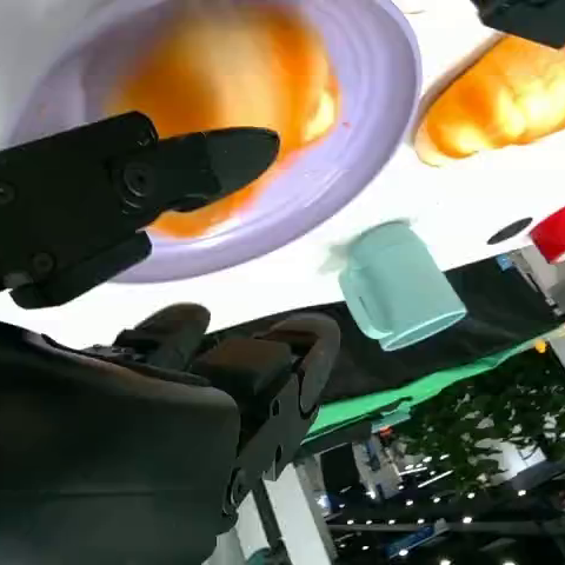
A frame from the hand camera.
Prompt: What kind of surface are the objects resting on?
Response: A white tabletop

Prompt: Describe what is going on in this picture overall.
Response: Black robot grippers are seen close up near a white table holding a lilac plate with a bread-like item on it. Another bread-like item, a pale teal mug and something red are also on the table. Beyond the table there is a dark indoor space with small lights and some green foliage.

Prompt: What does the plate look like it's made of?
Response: It looks like it's made of plastic.

Prompt: Find the true width of the pale teal mug @ (401,290). Use a full sentence.
Response: To grasp the pale teal mug @ (401,290), the gripper must open about 8.7 cm.

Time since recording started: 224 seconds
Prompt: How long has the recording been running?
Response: The recording has been running for 224 seconds.

